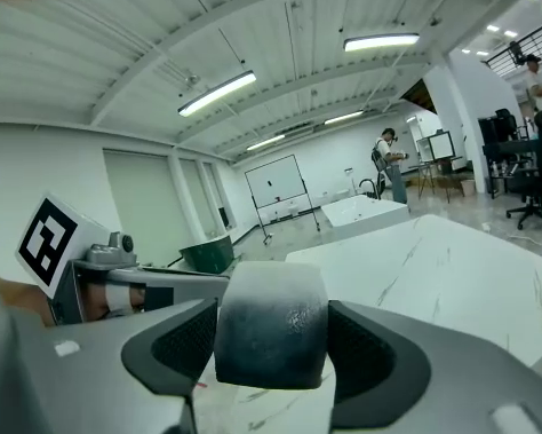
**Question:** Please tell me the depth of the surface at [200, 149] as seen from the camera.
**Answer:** 163.8 in.

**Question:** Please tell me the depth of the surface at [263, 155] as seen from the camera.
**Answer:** 197.0 in.

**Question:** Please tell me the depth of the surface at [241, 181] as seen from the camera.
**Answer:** 206.6 in.

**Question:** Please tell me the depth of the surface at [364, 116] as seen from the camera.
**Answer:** 171.6 in.

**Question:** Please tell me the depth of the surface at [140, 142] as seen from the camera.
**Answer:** 101.4 in.

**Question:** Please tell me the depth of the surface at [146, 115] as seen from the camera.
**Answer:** 85.2 in.

